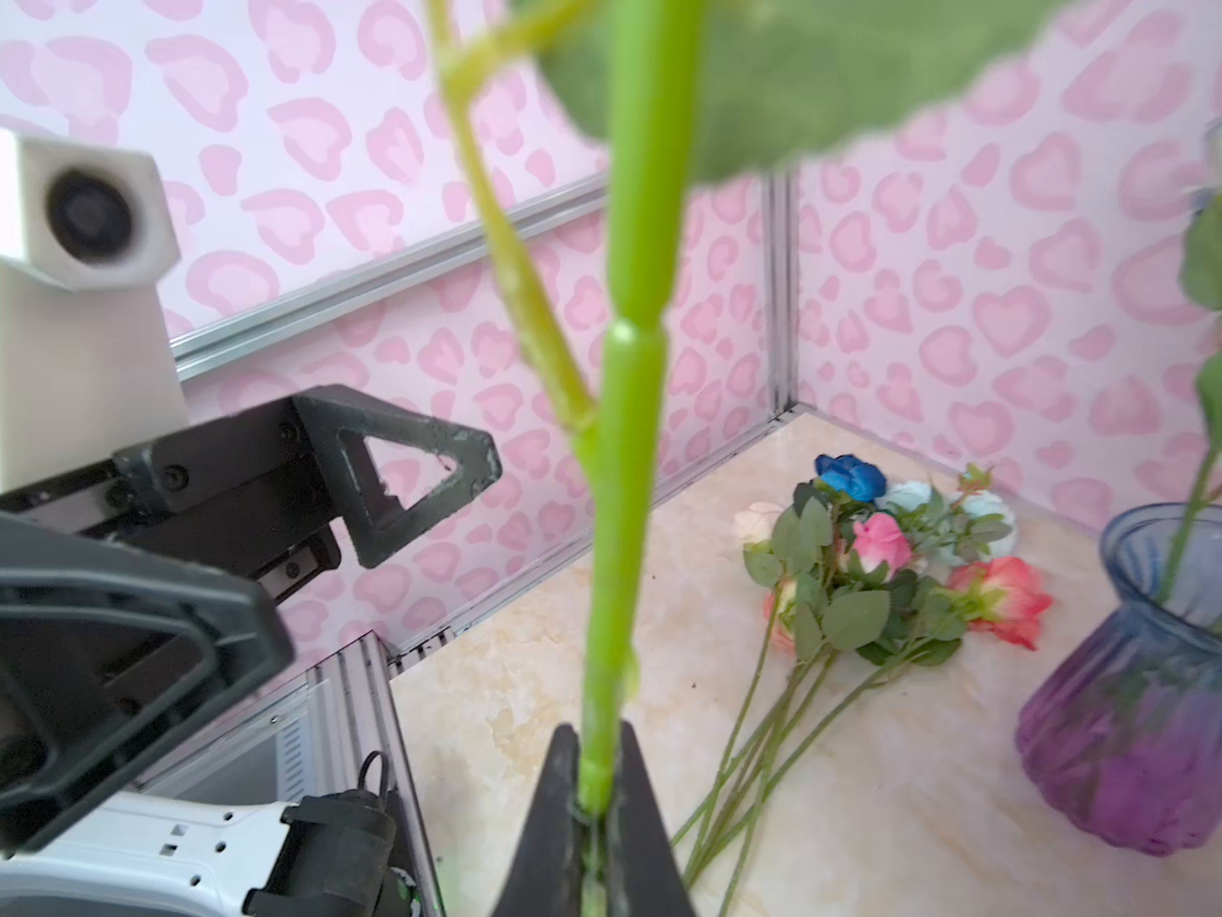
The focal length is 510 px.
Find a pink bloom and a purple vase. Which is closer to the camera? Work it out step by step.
Pink bloom: pixel (997, 584), depth ~ 48.3 cm
Purple vase: pixel (1139, 720), depth ~ 30.9 cm
Depths: 30.9 < 48.3
Answer: purple vase
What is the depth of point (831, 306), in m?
0.74
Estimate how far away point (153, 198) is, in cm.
13.9
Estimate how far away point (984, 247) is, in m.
0.54
